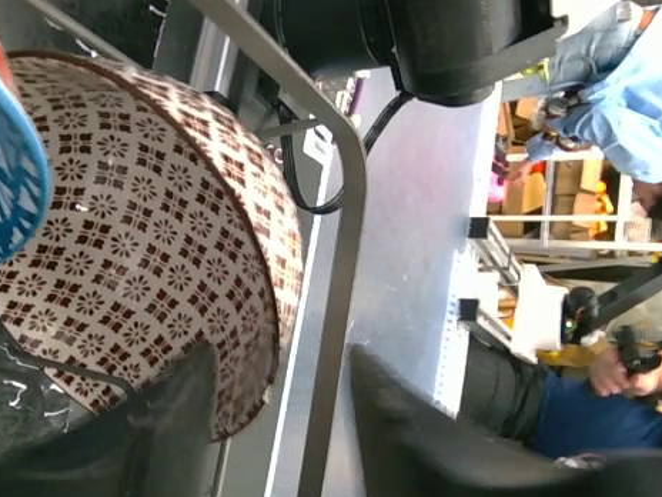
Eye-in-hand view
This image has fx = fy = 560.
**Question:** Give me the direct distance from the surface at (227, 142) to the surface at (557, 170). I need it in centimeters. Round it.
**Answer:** Roughly 368 centimeters.

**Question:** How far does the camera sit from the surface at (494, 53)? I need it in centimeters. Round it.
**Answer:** Roughly 28 centimeters.

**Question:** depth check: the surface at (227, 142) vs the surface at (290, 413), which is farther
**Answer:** The surface at (290, 413).

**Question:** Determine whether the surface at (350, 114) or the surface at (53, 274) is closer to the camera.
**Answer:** The surface at (53, 274).

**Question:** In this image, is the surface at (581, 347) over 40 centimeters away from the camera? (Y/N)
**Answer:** Y.

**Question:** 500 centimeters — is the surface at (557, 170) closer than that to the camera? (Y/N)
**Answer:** Y.

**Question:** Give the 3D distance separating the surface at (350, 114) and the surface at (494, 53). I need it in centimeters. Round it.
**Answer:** Roughly 17 centimeters.

